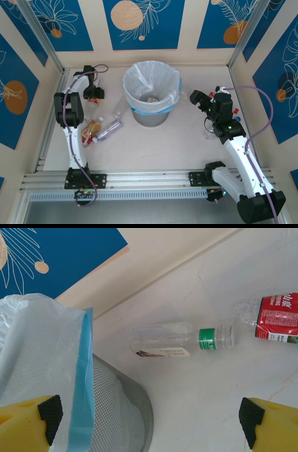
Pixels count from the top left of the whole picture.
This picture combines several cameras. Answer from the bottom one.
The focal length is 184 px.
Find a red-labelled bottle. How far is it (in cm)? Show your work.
Pixel: (274, 316)
Opposite edges: (266, 296), (266, 338)
Apparent span = 338 − 296 = 42 px
True span ≈ 7.0 cm
Distance from the camera = focal length × true span / apparent span = 184 × 7.0 / 42 = 30.7 cm
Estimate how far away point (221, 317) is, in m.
0.380
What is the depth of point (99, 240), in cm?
46.3
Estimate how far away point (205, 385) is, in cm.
33.3
